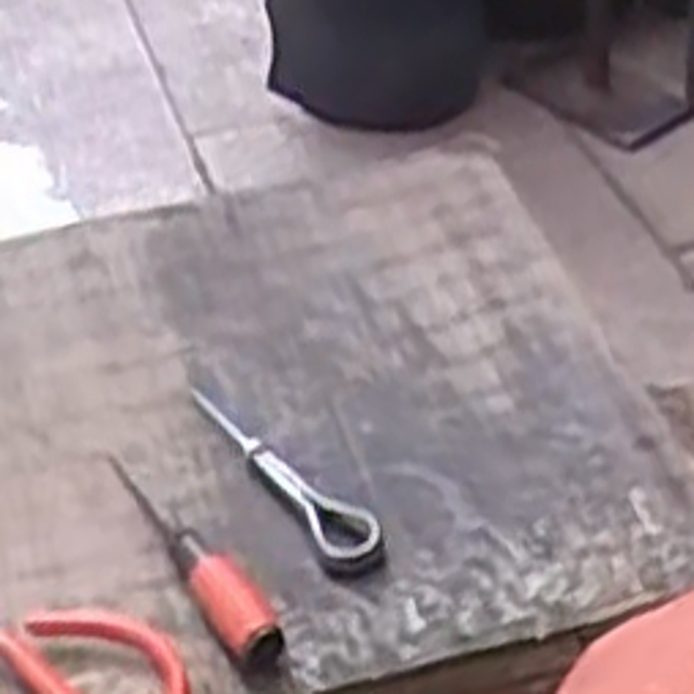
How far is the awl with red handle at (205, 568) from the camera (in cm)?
77.4
